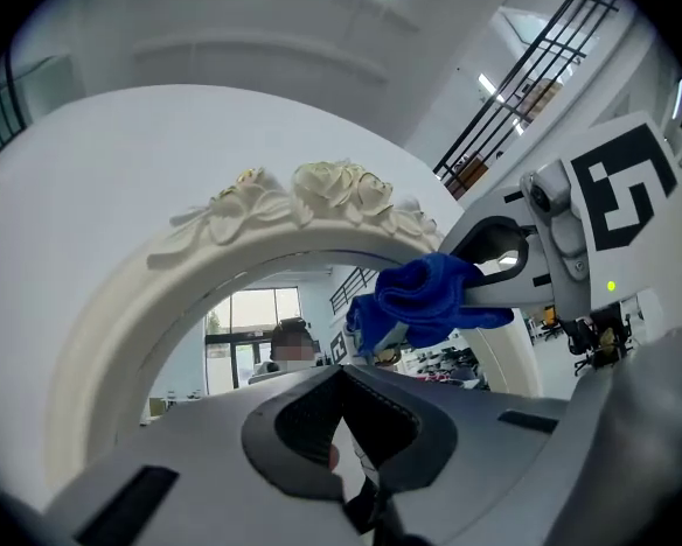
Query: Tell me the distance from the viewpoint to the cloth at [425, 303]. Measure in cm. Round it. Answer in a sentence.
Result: From the viewpoint of this photo, the cloth at [425, 303] is 12 centimeters away.
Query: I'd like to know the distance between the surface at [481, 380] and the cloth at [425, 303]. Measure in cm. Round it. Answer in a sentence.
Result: The vector from the surface at [481, 380] to the cloth at [425, 303] has a length of 232 centimeters.
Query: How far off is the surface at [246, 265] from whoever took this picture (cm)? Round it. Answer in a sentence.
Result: From where the picture was taken, the surface at [246, 265] is about 13 centimeters away.
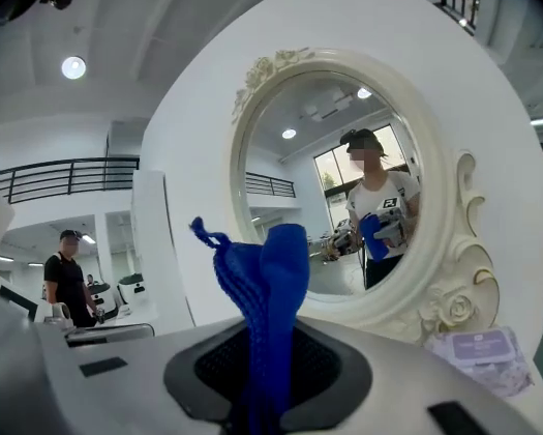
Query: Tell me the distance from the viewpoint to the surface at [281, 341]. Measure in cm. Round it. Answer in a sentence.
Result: From the viewpoint of this photo, the surface at [281, 341] is 7 centimeters away.
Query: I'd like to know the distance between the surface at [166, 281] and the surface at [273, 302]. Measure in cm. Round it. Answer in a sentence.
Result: The vector from the surface at [166, 281] to the surface at [273, 302] has a length of 125 centimeters.
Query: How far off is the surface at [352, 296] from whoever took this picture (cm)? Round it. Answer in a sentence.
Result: From where the picture was taken, the surface at [352, 296] is about 27 centimeters away.
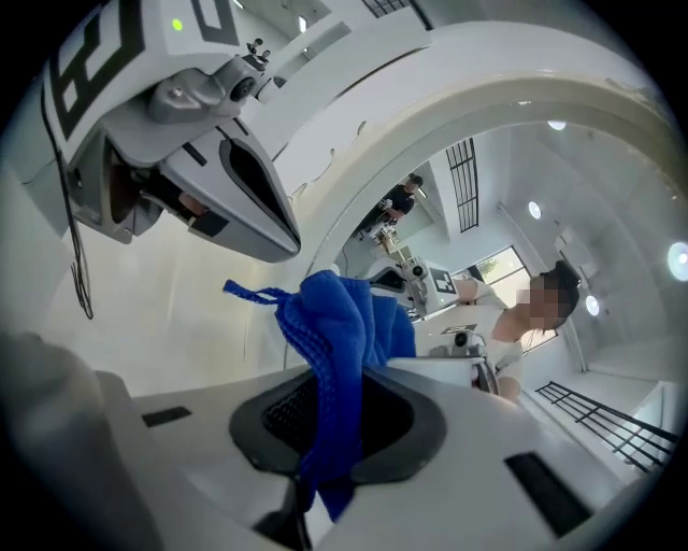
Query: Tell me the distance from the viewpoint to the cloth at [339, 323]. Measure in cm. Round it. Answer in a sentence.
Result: From the viewpoint of this photo, the cloth at [339, 323] is 9 centimeters away.
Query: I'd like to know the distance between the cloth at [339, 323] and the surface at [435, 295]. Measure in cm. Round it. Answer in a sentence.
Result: The vector from the cloth at [339, 323] to the surface at [435, 295] has a length of 21 centimeters.
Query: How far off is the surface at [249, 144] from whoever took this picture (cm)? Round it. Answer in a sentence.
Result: From where the picture was taken, the surface at [249, 144] is about 9 centimeters away.
